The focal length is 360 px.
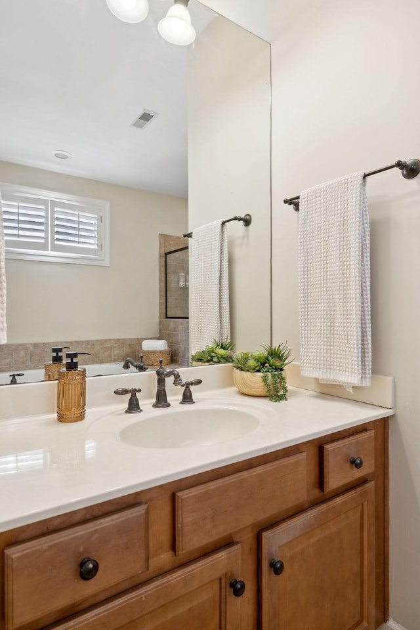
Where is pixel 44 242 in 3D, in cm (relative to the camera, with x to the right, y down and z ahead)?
(-52, -23, 114)

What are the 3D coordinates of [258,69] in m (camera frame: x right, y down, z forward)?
(0.23, -1.14, 1.67)

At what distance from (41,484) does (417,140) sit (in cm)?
133

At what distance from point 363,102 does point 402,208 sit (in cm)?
42

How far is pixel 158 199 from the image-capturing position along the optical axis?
135cm

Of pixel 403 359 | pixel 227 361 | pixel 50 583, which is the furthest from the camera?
pixel 227 361

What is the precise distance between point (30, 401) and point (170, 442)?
1.47 feet

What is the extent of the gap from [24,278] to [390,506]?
4.52 ft

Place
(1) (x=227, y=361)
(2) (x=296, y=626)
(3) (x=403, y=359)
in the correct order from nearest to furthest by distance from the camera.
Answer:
1. (2) (x=296, y=626)
2. (3) (x=403, y=359)
3. (1) (x=227, y=361)

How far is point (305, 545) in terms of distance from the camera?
3.11 ft

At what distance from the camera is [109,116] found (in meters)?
1.26

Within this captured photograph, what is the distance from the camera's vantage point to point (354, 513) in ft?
3.51

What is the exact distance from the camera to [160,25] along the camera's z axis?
1346mm

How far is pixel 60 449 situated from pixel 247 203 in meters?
1.27

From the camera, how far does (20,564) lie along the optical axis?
1.84 ft

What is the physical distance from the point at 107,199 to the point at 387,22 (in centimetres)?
108

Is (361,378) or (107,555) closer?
(107,555)

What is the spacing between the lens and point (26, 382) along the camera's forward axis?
43.4 inches

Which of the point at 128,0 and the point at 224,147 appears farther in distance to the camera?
the point at 224,147

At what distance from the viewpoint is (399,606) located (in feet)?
3.76

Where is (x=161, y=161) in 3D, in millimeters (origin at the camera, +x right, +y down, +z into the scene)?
(-184, -585, 1371)

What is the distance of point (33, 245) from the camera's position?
1122 millimetres
